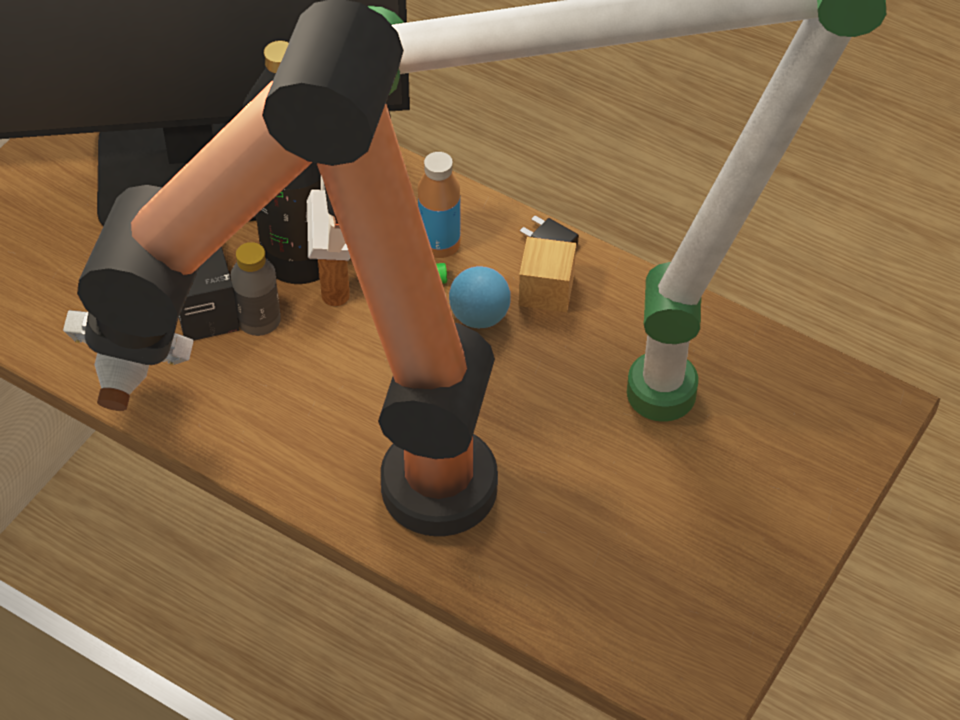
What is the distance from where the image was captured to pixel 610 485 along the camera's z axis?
2043 millimetres

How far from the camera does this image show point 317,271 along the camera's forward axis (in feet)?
7.21

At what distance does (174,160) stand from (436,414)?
61.5 centimetres

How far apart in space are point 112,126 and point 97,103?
0.04 meters

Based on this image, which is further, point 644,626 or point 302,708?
point 302,708

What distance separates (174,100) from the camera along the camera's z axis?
86.96 inches

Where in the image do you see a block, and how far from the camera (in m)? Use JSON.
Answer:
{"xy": [547, 274], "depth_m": 2.144}

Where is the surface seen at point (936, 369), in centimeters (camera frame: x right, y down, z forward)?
(70.9, 1.5, 308.6)

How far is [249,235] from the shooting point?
224.9cm

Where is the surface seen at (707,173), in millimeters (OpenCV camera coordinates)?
(382, -313, 3337)

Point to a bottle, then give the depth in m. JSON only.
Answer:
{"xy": [255, 291], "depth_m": 2.101}

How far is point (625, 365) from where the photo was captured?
84.16 inches

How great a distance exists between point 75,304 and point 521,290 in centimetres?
49.1

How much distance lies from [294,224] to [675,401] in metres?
0.45

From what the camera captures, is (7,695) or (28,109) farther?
(28,109)

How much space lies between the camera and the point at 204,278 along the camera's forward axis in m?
2.11

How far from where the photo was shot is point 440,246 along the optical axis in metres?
2.21

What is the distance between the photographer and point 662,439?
6.819ft

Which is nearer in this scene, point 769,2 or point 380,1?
point 769,2
